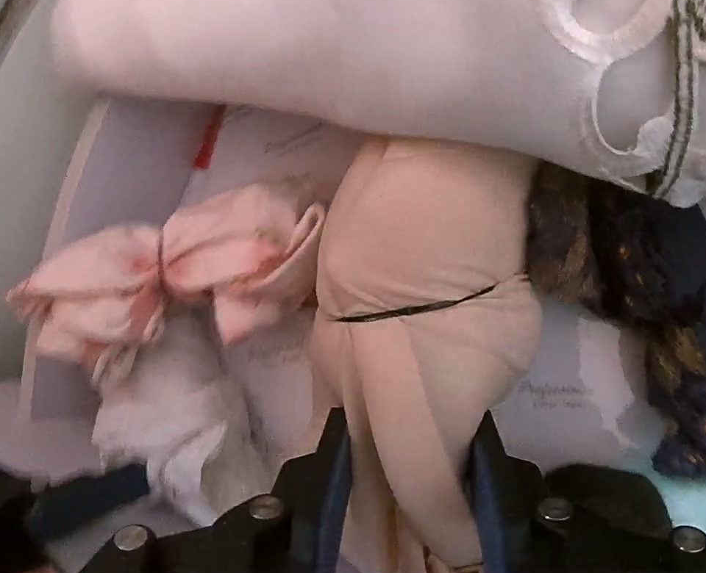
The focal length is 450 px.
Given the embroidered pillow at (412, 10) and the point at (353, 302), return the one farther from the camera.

Farther: the point at (353, 302)

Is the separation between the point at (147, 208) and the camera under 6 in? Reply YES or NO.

NO.

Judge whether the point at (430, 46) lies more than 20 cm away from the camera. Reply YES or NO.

NO.

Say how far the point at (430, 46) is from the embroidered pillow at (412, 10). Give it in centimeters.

Roughly 1.0 cm.

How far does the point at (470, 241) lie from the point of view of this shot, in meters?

0.109 m, roughly.

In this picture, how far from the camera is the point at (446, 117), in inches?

The camera is 4.0 in from the point at (446, 117).

